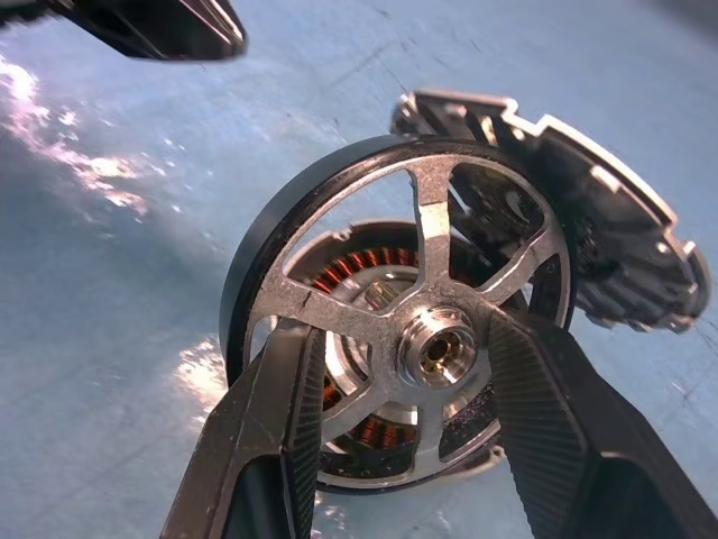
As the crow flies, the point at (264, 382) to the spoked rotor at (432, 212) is 0.044 m.
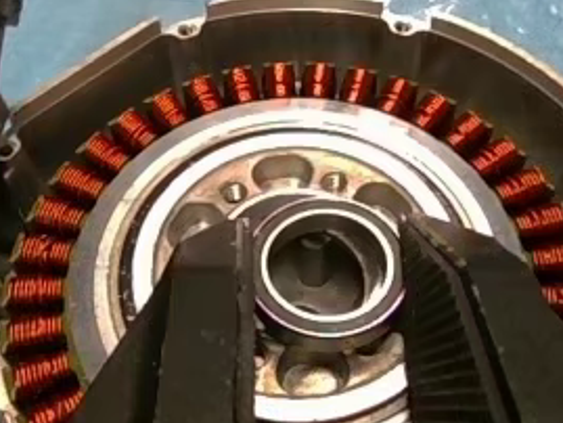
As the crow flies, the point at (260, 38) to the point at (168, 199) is 0.034 m.
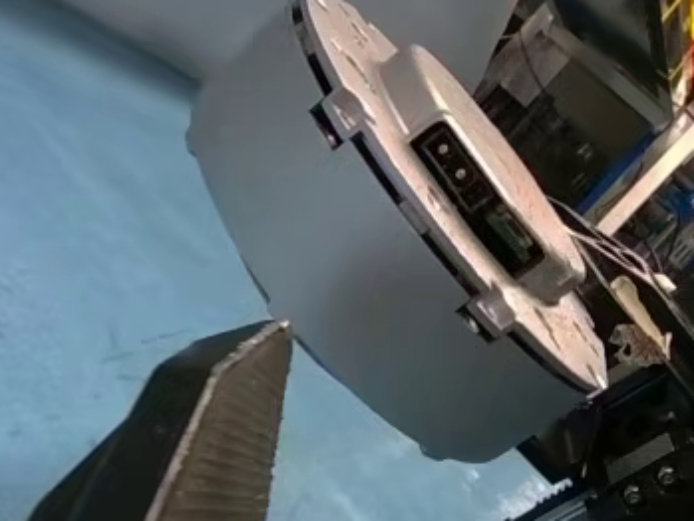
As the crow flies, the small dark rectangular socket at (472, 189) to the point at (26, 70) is 0.445 m.
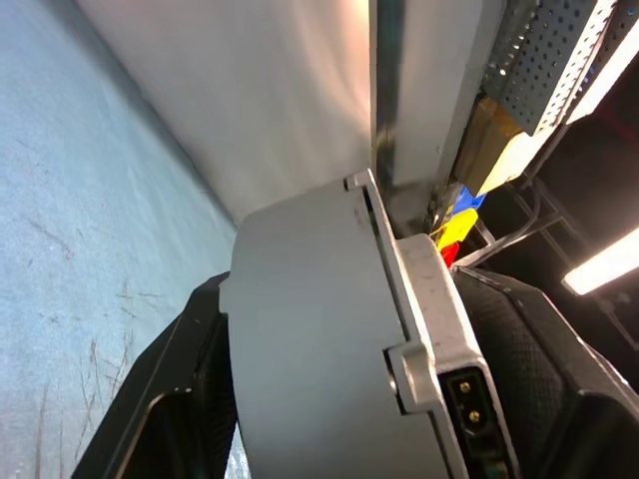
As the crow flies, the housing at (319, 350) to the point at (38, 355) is 0.152 m.
